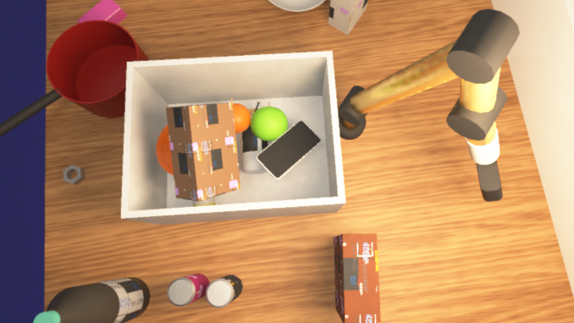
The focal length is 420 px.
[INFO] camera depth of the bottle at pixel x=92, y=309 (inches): 28
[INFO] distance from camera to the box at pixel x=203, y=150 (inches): 29
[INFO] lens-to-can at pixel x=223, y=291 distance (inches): 32
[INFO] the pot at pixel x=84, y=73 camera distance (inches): 42
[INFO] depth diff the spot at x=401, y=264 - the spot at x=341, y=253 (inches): 7
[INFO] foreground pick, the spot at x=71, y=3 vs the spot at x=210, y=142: spot at x=210, y=142
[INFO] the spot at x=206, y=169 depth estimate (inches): 29
